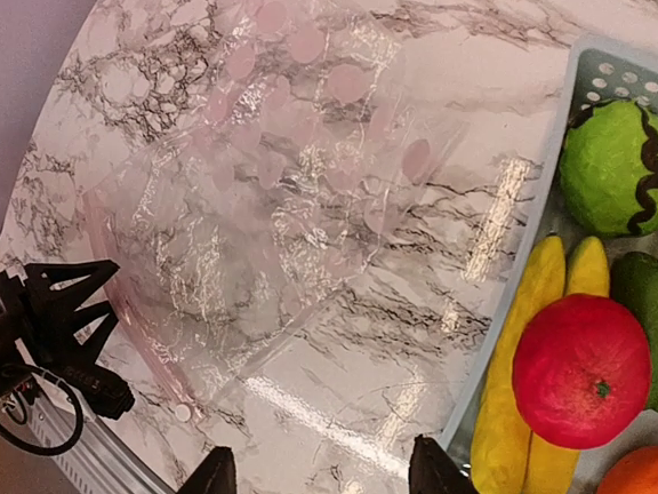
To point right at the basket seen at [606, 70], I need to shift 0.160 m right and 0.115 m up.
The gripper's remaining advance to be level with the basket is 0.126 m.
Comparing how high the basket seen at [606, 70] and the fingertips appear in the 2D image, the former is higher.
